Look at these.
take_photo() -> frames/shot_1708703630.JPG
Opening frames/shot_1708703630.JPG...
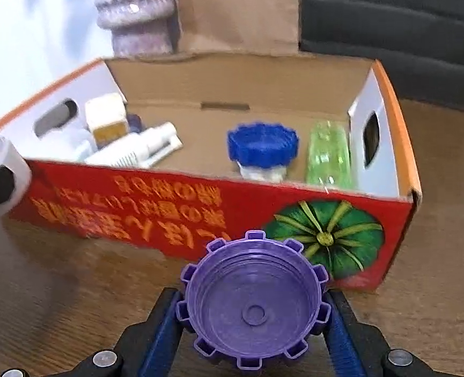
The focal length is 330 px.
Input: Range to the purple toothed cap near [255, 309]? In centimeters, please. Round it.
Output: 11cm
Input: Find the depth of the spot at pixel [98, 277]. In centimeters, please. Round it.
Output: 19cm
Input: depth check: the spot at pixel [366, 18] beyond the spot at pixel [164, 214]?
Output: Yes
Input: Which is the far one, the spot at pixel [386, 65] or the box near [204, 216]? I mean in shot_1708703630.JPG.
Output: The spot at pixel [386, 65]
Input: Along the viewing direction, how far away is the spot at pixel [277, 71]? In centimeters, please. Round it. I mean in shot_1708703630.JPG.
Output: 33cm
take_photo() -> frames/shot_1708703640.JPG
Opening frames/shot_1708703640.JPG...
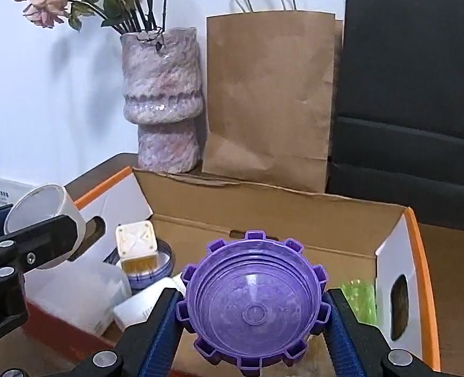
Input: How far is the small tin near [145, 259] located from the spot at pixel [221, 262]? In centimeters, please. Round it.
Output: 20cm
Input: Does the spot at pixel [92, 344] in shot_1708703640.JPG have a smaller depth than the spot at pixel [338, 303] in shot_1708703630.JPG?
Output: No
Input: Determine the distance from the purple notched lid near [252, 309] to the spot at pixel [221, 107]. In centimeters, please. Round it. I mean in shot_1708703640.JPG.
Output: 44cm
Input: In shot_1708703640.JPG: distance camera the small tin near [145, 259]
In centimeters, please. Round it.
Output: 30cm
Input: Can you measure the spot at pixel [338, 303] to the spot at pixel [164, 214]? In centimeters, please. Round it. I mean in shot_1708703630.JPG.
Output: 10cm
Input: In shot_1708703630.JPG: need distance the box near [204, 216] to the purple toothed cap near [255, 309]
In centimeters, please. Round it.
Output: 6cm
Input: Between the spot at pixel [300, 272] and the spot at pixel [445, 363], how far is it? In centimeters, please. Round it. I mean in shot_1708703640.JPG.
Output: 21cm
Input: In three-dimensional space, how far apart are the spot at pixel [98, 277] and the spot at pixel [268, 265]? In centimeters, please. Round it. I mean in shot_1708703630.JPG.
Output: 12cm
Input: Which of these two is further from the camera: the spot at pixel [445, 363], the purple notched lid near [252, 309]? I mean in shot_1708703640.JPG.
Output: The spot at pixel [445, 363]
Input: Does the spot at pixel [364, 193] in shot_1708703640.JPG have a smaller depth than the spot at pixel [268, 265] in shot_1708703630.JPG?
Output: No
